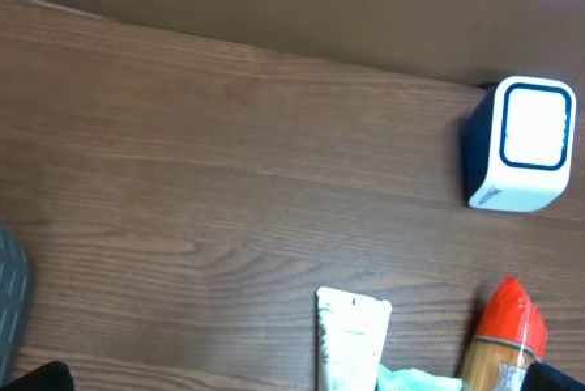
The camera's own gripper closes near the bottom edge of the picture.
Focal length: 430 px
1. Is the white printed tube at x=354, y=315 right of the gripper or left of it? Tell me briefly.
Looks like right.
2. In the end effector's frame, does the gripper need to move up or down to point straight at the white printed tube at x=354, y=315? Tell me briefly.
It's down in the gripper's frame.
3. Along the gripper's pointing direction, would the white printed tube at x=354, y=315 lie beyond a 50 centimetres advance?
no
